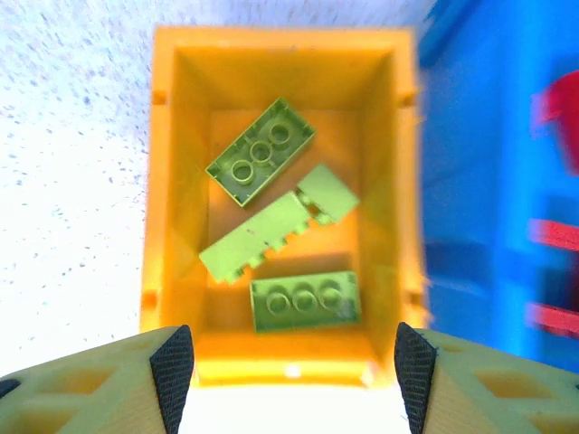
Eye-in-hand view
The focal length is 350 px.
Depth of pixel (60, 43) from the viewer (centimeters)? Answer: 23.8 centimeters.
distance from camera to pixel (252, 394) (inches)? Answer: 8.6 inches.
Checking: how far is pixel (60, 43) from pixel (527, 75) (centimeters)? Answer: 27.6 centimeters.
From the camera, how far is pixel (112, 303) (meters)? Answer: 0.223 meters.
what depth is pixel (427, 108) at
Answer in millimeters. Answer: 223 millimeters.
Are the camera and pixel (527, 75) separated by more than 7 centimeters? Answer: Yep.
